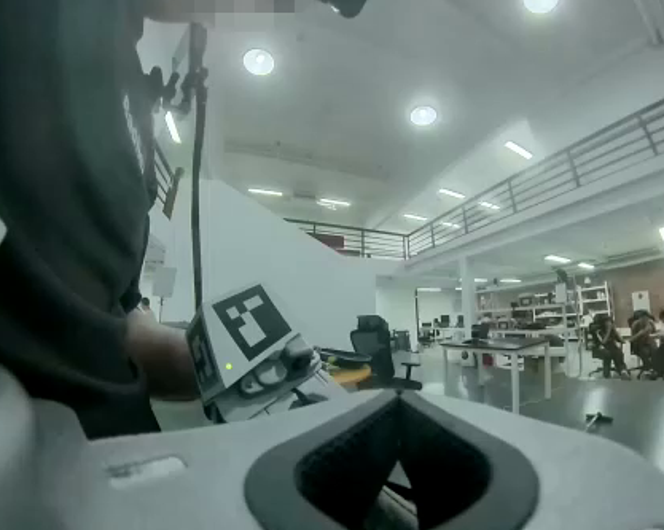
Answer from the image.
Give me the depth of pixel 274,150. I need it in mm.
6109
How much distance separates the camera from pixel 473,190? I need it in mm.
6496
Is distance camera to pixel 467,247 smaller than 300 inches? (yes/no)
yes
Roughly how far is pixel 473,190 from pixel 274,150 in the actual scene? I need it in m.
6.016
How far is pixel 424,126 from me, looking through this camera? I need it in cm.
457.2
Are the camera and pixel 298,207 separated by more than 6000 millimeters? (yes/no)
yes
